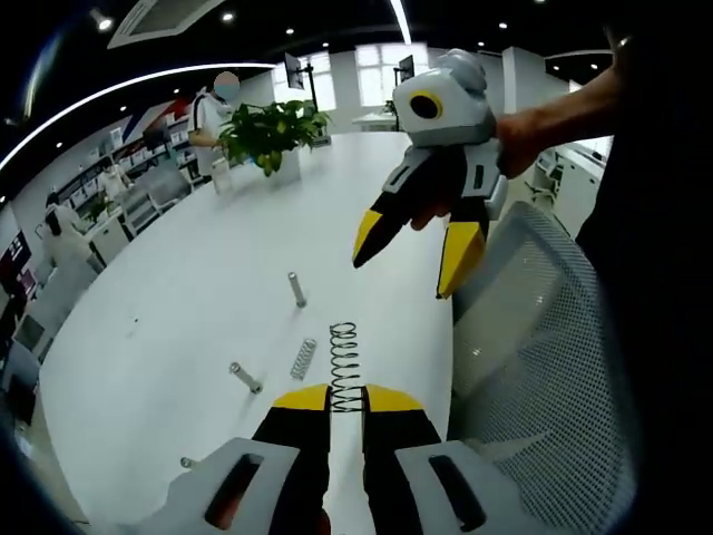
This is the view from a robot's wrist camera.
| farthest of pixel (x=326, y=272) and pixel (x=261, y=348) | Pixel (x=326, y=272). |
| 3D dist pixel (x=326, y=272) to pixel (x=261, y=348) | 16.4cm. |
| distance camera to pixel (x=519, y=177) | 277.9cm. |
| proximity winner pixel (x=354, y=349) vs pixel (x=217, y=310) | Pixel (x=354, y=349). |
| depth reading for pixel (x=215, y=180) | 78.3cm. |
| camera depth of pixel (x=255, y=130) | 57.9cm. |
